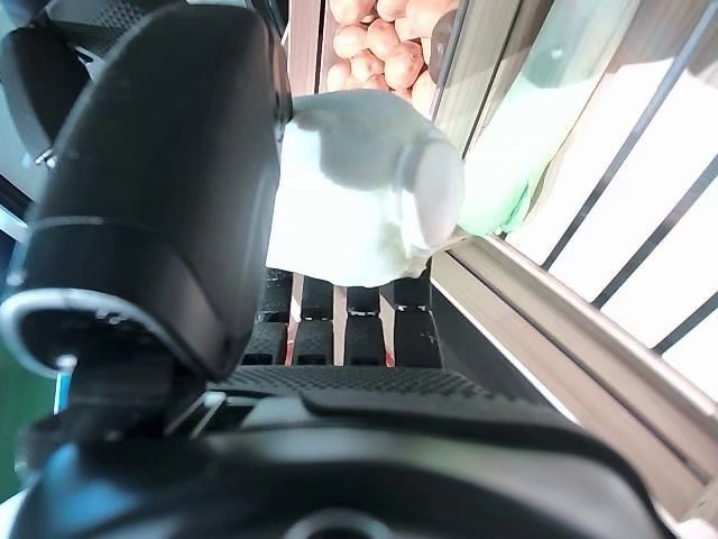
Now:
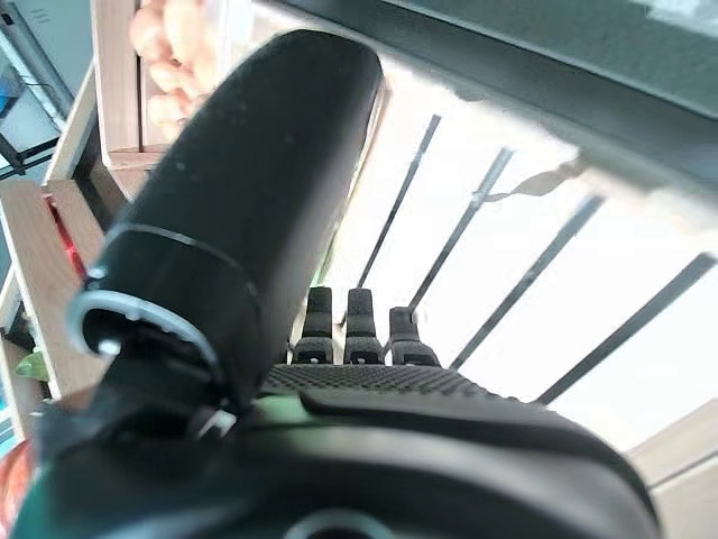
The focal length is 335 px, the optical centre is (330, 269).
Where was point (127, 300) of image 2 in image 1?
moved
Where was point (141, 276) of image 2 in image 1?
on the gripper
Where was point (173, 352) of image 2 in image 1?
on the gripper
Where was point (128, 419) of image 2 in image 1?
on the gripper
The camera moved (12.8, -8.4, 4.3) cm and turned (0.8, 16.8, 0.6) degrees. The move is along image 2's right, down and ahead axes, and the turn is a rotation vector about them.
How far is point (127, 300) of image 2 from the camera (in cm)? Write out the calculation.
In image 1: it moved, so can't triangulate
Depth ≈ 4.9 cm
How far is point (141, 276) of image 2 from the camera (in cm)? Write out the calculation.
In image 1: it moves with the camera, so can't triangulate
Depth ≈ 5.0 cm
